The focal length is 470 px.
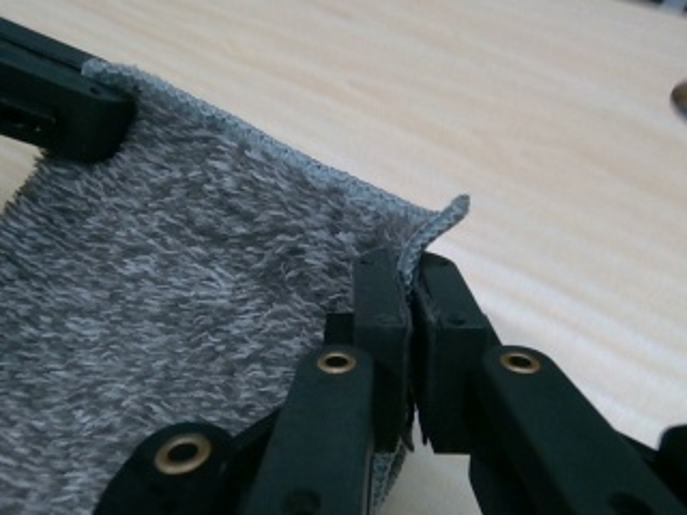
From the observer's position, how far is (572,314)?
165mm

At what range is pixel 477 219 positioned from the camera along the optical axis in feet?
0.631

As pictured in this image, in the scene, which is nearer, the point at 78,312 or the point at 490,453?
the point at 490,453

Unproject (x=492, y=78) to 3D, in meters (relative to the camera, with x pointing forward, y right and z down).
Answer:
(0.248, 0.081, -0.097)

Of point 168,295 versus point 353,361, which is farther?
point 168,295

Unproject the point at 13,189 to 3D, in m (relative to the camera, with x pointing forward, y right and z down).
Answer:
(0.215, -0.149, -0.031)

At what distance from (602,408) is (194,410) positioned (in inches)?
4.87

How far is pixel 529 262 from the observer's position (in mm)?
179

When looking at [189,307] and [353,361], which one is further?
[189,307]

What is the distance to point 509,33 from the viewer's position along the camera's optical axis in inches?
10.74

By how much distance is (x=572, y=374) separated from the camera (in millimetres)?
153

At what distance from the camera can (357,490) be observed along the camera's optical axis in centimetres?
4.8

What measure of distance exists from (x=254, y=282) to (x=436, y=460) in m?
0.078

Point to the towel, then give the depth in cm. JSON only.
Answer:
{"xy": [153, 290], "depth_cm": 12.7}

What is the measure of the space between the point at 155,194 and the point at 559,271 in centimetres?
14.4

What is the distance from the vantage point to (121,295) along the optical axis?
12.9 centimetres

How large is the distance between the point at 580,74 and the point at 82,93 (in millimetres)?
239

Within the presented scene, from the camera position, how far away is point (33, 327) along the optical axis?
12.9 centimetres
